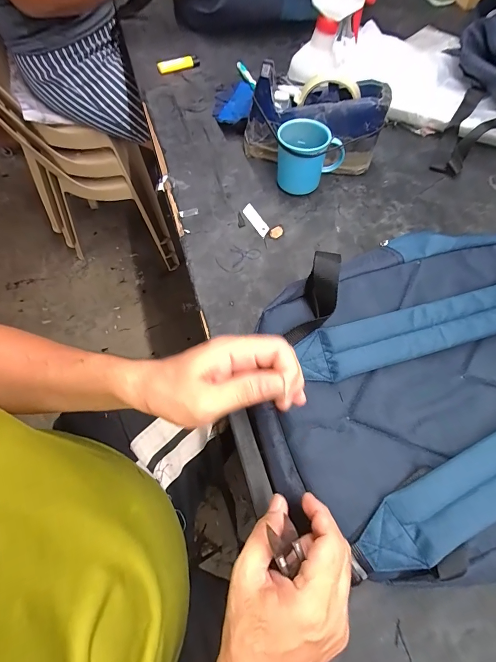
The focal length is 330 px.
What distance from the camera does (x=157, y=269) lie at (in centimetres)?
148.0

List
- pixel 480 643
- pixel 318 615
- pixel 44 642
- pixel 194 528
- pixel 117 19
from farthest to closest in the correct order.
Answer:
pixel 117 19 → pixel 194 528 → pixel 480 643 → pixel 318 615 → pixel 44 642

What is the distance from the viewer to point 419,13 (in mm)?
755

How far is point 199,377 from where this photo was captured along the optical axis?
26.0 cm

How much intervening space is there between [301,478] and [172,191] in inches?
17.70

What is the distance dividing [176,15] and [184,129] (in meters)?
0.308

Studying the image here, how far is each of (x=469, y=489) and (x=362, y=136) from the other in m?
0.467

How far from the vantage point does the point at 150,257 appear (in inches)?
57.36

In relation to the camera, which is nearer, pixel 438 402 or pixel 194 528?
pixel 438 402

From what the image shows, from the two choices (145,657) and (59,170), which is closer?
(145,657)

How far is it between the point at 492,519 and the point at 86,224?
5.959ft

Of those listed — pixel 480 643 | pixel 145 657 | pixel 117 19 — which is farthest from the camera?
pixel 117 19

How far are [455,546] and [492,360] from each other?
19.1 centimetres

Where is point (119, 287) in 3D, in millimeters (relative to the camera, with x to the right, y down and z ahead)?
(-547, -182, 1396)

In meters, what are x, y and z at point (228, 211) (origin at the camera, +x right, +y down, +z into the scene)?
(-0.031, -0.186, 0.509)

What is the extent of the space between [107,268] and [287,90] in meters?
1.167

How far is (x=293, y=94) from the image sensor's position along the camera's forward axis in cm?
48.6

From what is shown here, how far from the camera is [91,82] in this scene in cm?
77.0

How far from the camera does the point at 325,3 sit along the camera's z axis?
1.436 feet

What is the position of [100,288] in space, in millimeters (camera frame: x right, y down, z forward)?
(-634, -182, 1413)

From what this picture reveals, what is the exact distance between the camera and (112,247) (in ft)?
4.790

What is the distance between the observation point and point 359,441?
1.117ft
